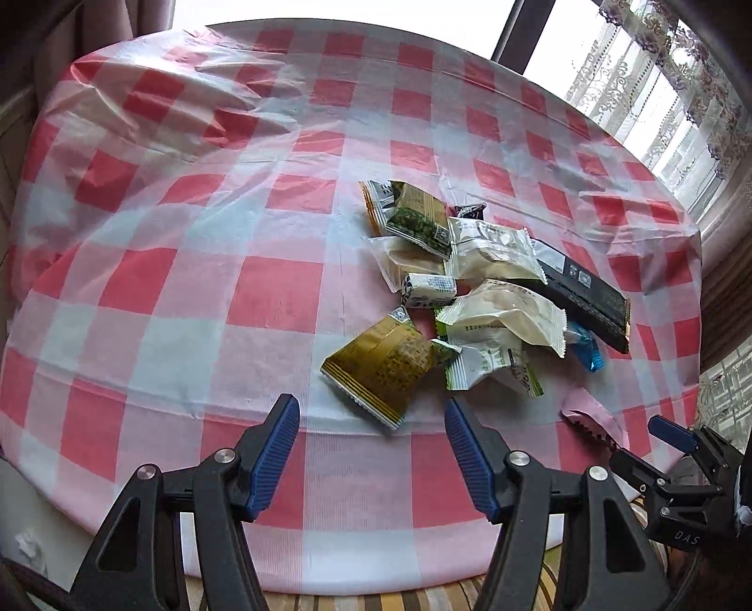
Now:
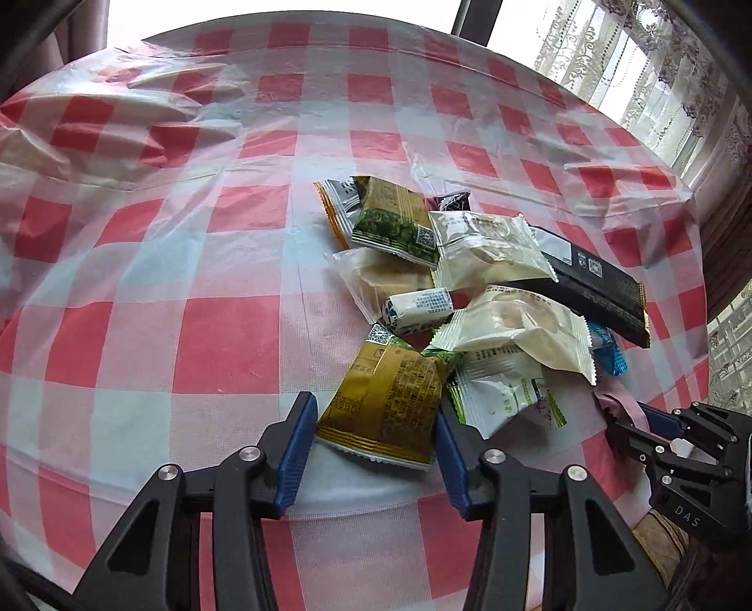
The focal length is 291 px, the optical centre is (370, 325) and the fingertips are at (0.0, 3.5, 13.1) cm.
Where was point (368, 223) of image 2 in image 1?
[399, 218]
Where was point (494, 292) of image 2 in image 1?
[489, 284]
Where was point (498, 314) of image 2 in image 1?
[490, 299]
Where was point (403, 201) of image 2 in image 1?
[428, 205]
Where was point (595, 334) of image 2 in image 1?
[575, 331]
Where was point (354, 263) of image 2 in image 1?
[385, 247]
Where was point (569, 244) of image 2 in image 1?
[564, 257]
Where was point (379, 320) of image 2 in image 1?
[399, 292]
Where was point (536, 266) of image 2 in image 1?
[529, 269]
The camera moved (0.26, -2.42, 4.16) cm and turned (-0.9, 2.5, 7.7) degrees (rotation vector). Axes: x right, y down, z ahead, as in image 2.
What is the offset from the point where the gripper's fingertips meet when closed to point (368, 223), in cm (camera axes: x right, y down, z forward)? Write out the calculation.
In image 1: (399, 218)
Lens distortion: too large to triangulate
Depth ≈ 14.5 cm
Right of the camera ≈ -0.1 cm
Down from the camera ≈ -5.3 cm
From the fingertips = (right, down, depth) − fingertips = (-0.1, -5.3, 14.5) − (0.0, 3.5, 13.1) = (-0.1, -8.8, 1.4) cm
Between the fingers? no
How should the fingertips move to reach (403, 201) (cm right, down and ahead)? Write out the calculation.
In image 1: (428, 205)
Lens distortion: small
Corrected for the turn = (428, 205) rotated by (0.9, -2.5, -7.7) degrees = (398, 195)
Disparity in y = 195 − 201 = -6 px, too small to triangulate
Depth ≈ 15.9 cm
Right of the camera ≈ 1.9 cm
Down from the camera ≈ -7.2 cm
From the fingertips = (right, down, depth) − fingertips = (1.9, -7.2, 15.9) − (0.0, 3.5, 13.1) = (1.9, -10.7, 2.8) cm
Between the fingers? no
